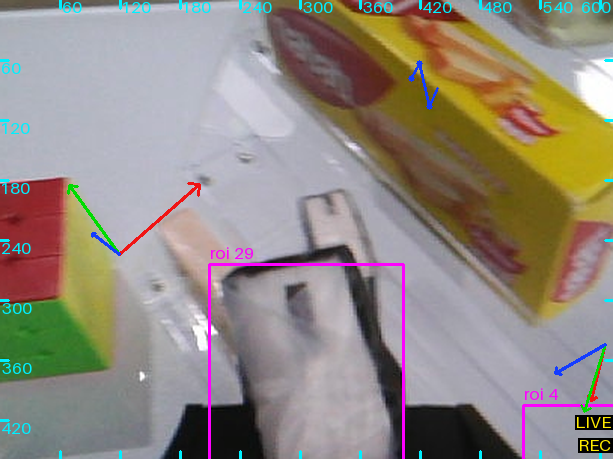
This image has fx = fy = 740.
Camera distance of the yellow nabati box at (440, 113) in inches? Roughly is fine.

~11 inches

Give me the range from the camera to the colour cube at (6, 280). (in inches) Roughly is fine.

~16 inches

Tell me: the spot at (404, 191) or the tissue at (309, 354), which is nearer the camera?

The tissue at (309, 354)

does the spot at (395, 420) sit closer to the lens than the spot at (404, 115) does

Yep

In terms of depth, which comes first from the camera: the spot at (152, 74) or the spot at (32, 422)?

The spot at (32, 422)

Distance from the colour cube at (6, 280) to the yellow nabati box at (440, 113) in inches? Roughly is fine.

~10 inches

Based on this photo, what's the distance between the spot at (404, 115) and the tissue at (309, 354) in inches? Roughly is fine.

~9 inches

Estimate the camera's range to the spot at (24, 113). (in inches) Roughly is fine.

~24 inches

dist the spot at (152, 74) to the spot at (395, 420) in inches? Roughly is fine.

~23 inches

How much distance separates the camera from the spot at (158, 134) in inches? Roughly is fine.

~24 inches

